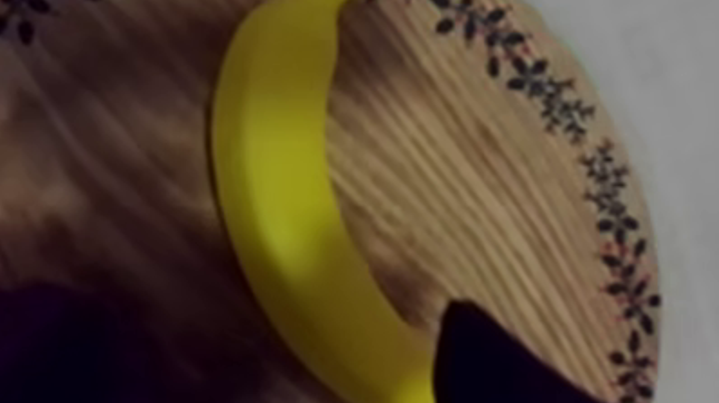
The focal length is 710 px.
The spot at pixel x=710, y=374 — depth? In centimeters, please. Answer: 28.2
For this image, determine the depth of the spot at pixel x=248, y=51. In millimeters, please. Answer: 190
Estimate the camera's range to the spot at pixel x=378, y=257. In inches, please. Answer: 8.9
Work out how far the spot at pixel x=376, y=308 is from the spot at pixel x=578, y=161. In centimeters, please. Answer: 10.3
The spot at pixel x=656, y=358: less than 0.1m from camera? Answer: no
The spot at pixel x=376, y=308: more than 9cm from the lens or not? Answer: yes
